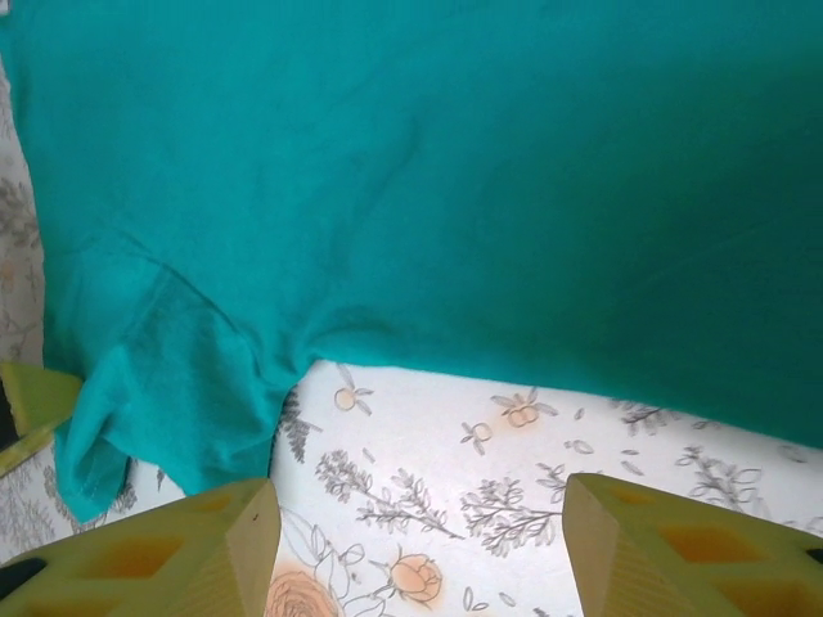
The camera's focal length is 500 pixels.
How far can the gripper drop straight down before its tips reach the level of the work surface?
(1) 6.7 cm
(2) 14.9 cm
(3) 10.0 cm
(1)
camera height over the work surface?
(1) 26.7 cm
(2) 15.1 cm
(2)
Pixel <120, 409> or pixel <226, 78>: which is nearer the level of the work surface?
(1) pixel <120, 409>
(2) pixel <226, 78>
(2)
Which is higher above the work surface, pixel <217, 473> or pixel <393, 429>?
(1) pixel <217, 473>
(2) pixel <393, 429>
(1)
